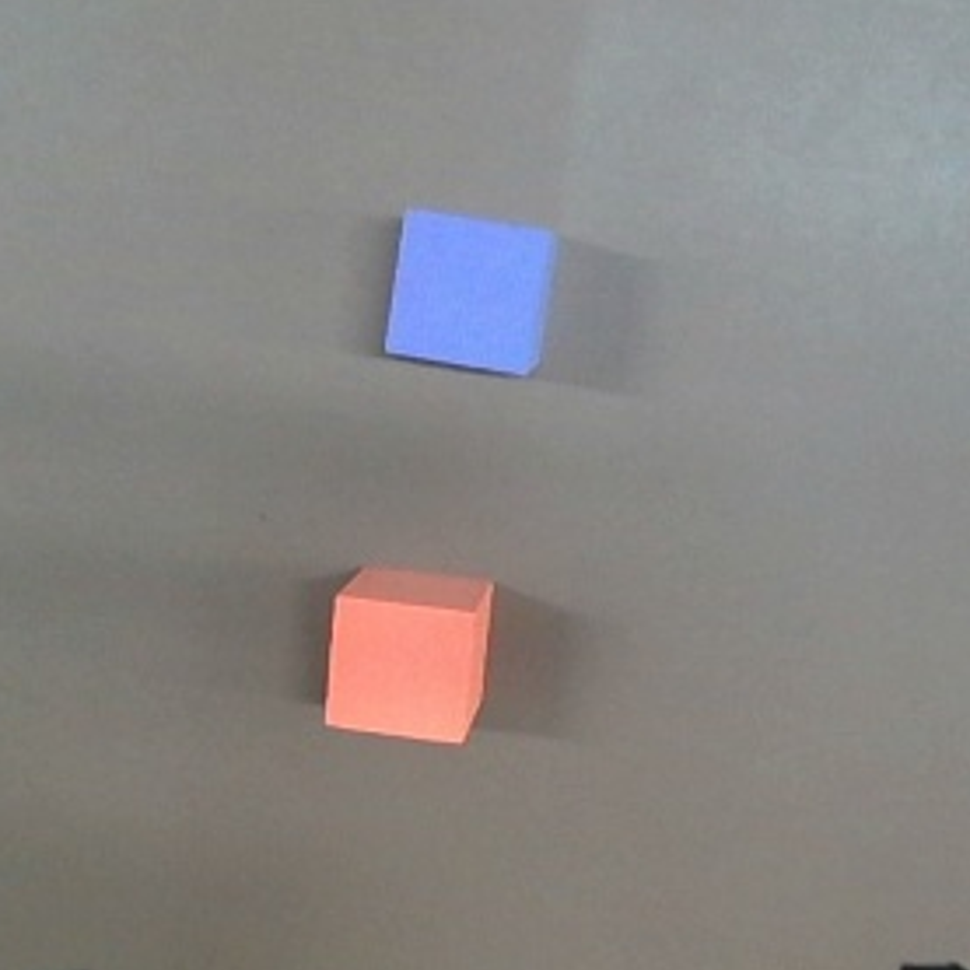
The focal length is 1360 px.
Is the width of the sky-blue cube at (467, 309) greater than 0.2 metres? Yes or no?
no
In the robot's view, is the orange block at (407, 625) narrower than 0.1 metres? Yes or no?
yes
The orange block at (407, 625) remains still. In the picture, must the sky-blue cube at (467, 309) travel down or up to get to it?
down
